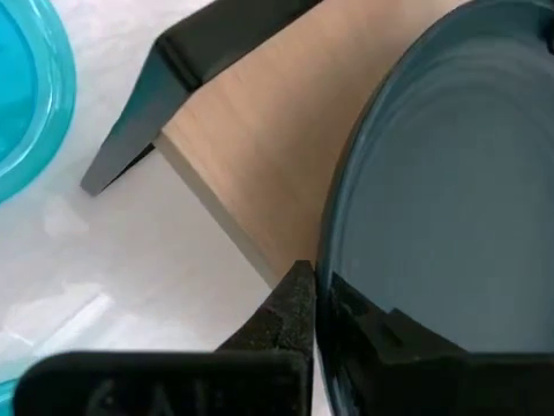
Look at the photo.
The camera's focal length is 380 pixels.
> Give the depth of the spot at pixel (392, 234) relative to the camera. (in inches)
Close to 4.8 in.
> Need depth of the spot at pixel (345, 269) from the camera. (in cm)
Estimated at 11.2 cm.
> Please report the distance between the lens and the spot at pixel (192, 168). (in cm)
Its depth is about 10.1 cm.
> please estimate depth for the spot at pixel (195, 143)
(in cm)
I'd estimate 10.1 cm.
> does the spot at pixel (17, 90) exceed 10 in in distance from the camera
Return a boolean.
False
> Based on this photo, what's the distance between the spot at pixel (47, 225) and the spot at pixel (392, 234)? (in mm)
180 mm
